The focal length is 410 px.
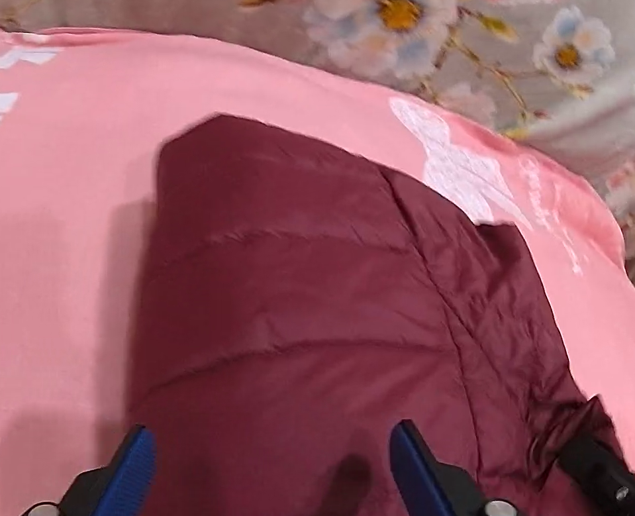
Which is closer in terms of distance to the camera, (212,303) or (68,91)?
(212,303)

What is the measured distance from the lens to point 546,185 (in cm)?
68.7

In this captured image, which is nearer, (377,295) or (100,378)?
(377,295)

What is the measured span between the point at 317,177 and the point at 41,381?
0.626ft

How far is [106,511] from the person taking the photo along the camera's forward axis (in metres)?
0.065

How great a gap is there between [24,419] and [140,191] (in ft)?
0.676

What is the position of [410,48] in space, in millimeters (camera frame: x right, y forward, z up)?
(148, 565, 327)

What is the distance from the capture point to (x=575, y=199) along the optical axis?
2.280ft

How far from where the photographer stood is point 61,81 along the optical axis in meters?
0.374

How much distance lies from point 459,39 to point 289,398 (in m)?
0.613

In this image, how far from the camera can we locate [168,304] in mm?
169

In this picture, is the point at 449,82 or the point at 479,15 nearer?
the point at 479,15

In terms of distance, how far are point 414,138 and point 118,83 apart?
398 millimetres

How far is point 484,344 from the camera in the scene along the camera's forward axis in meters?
0.186

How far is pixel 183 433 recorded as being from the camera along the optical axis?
128 mm

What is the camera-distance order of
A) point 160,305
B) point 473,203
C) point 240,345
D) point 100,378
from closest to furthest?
point 240,345
point 160,305
point 100,378
point 473,203

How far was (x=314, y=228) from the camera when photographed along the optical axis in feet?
0.636

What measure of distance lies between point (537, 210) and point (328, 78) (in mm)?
415

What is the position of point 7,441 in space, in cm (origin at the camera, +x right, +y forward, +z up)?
(-16.0, 15.1, -8.9)

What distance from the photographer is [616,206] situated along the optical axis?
73.6 cm

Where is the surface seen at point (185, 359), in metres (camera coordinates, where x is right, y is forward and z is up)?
(-0.050, 0.147, -0.038)

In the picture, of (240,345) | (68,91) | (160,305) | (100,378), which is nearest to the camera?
(240,345)
